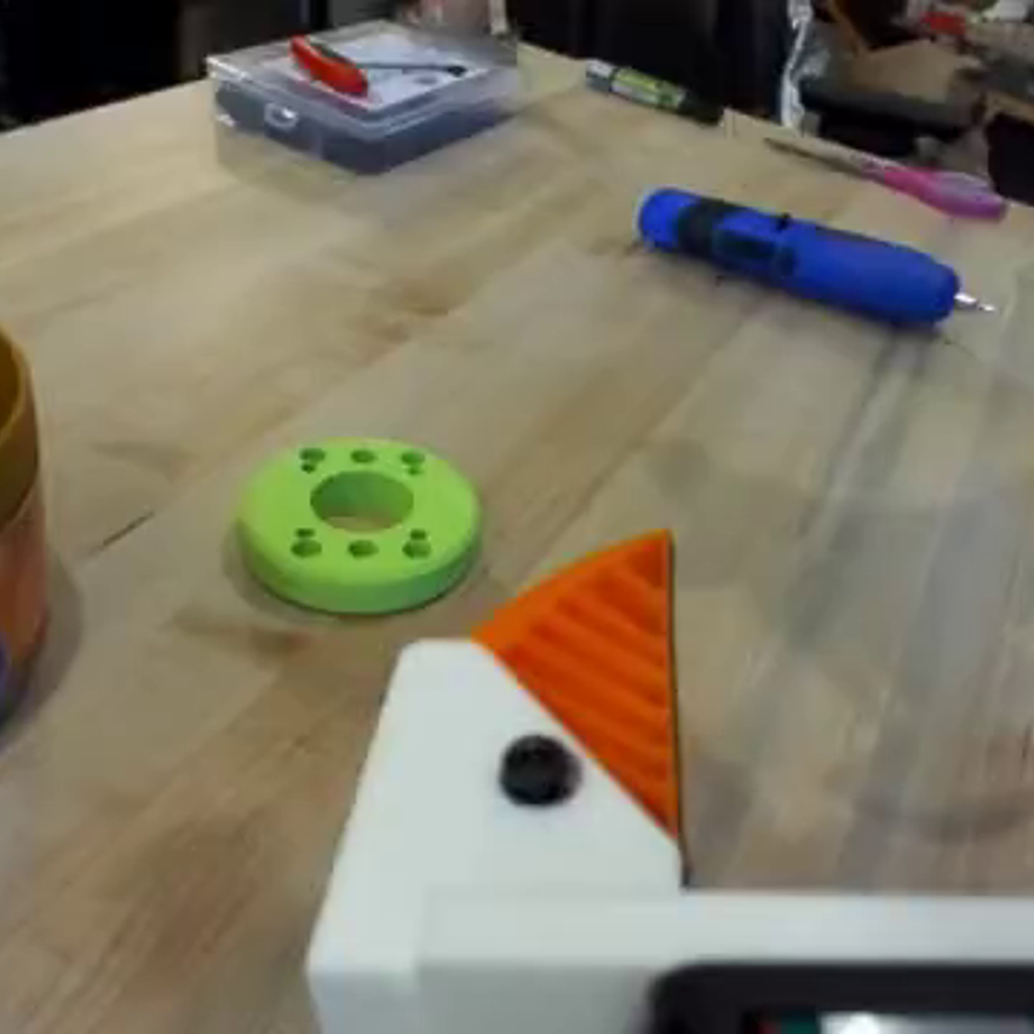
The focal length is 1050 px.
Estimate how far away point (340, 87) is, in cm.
68.8
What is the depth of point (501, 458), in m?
0.470
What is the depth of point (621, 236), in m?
0.690
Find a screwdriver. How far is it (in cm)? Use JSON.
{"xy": [799, 257], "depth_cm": 64.4}
